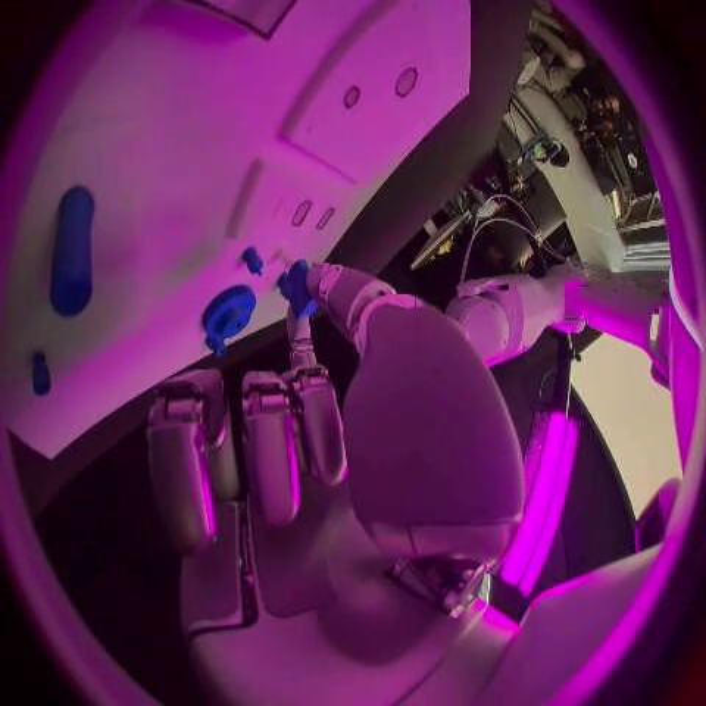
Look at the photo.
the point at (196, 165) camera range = 7 cm
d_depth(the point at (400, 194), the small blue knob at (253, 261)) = 12 cm
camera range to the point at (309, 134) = 9 cm
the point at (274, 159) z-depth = 10 cm
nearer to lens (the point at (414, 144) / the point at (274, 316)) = the point at (414, 144)
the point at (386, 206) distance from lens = 27 cm
